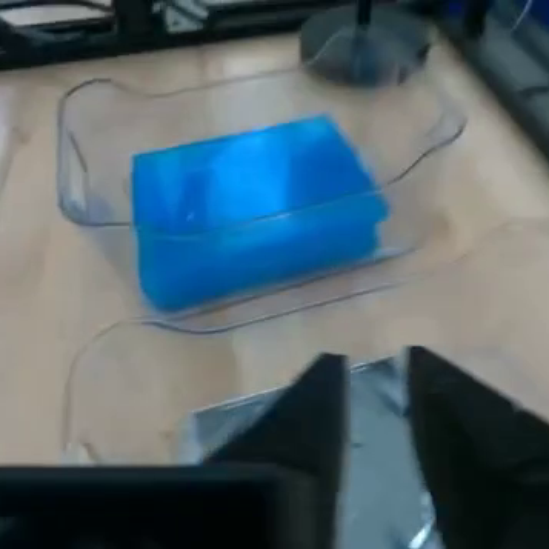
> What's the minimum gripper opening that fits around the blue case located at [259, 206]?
I'd estimate 17.8 cm.
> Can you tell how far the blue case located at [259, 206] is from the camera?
36.7 cm.
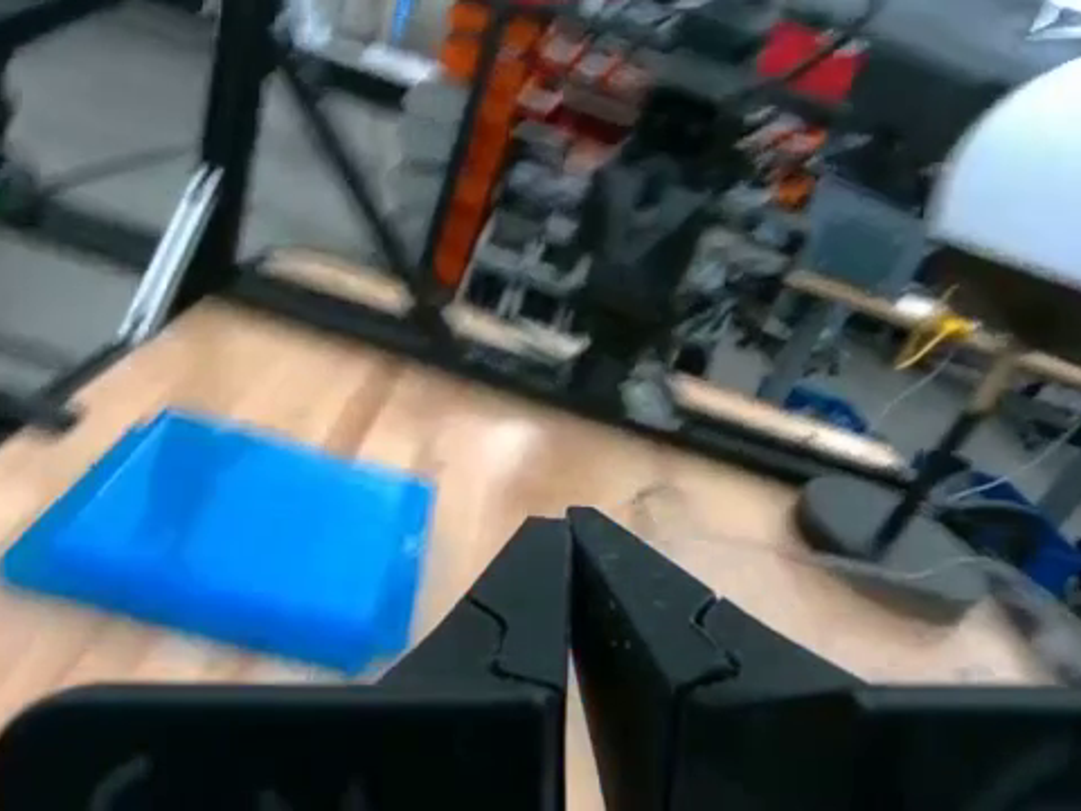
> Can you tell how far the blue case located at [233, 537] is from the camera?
36.2 cm.
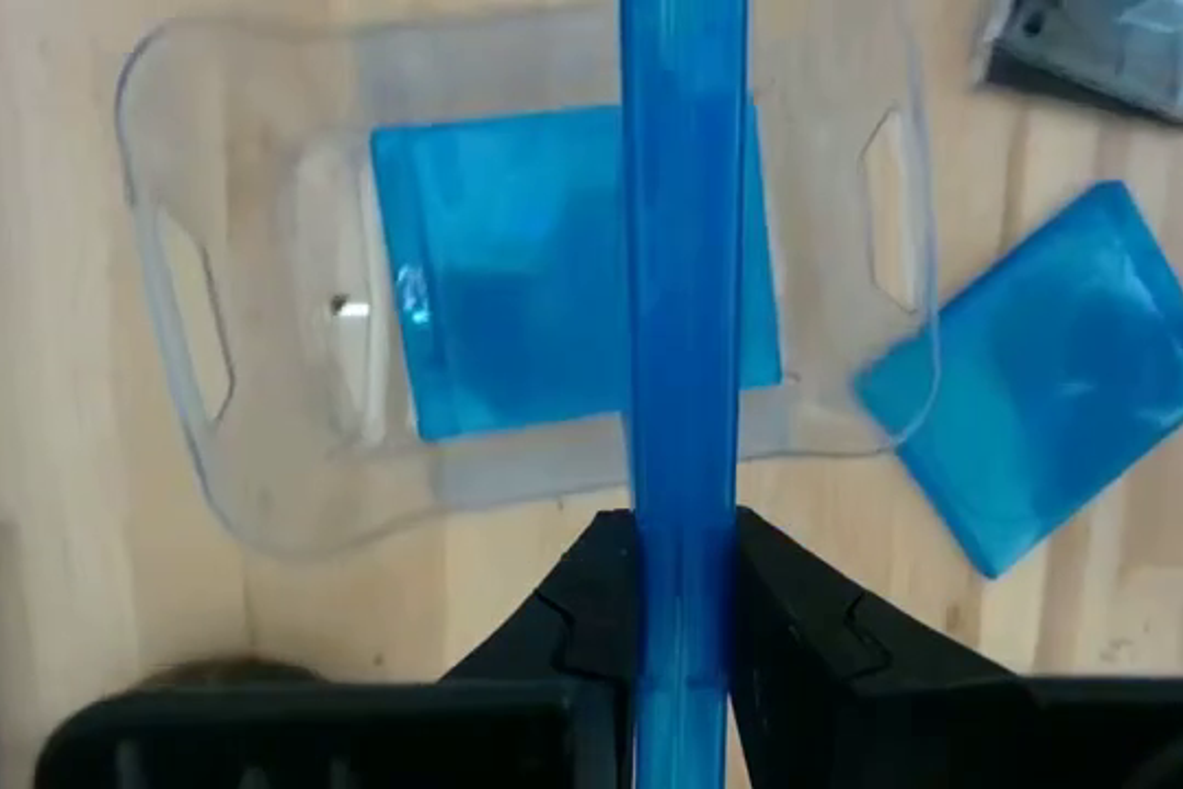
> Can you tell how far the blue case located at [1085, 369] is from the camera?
36.5 cm.
